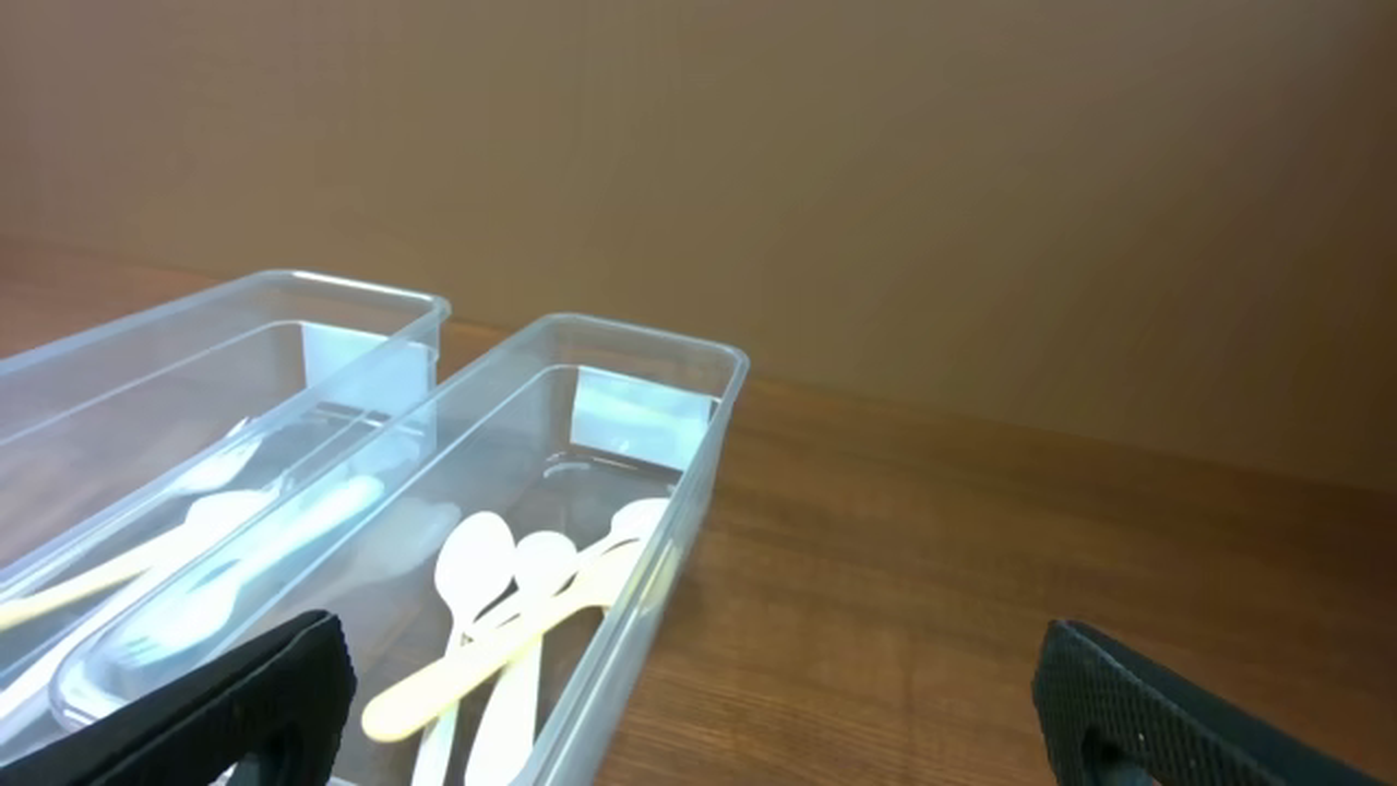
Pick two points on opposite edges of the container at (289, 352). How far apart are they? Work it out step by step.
Actual span: about 10.7 cm
Opposite edges: (166, 304), (237, 487)
Apparent span = sqrt((237 - 166)^2 + (487 - 304)^2) = 196 px
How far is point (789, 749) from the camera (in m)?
0.292
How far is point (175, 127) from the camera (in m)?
0.642
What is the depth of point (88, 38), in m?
0.621
